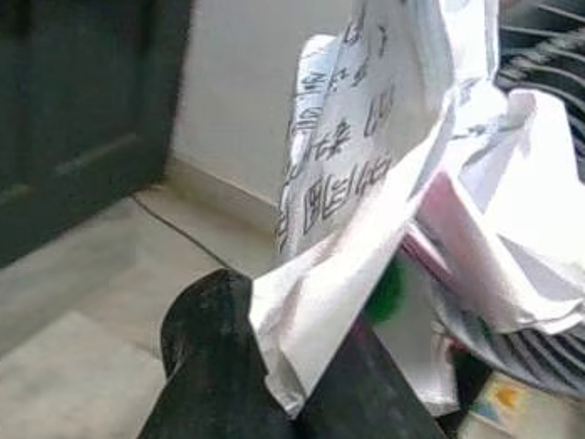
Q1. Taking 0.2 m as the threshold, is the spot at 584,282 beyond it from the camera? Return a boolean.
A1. false

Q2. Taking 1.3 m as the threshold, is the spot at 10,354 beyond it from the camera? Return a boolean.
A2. false

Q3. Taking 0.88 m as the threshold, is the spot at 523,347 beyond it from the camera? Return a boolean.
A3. false

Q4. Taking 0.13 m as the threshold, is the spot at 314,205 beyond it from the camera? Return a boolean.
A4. false

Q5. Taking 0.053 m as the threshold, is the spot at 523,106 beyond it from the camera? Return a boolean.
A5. true

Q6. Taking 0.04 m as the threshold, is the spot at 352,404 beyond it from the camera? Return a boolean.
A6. true

